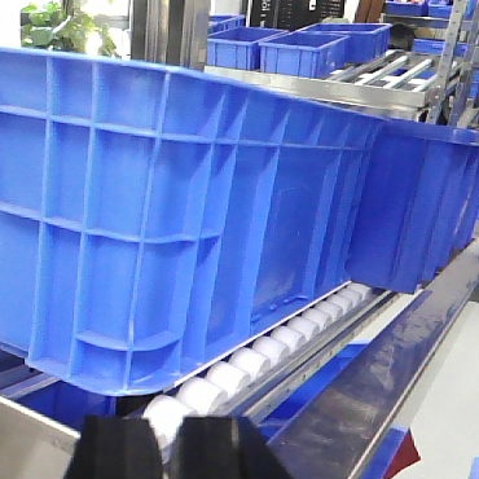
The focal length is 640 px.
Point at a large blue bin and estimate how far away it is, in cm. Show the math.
Location: (426, 184)
Edge pixels: (400, 291), (441, 126)
Size in the image = sqrt((441 - 400)**2 + (291 - 126)**2) = 170 px
Actual size ~ 16.9 cm
Distance from the camera = focal length * actual size / size in the image = 640 * 16.9 / 170 = 63.6 cm
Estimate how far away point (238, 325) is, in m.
0.431
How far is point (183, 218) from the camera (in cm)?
33.0
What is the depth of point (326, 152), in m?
0.500
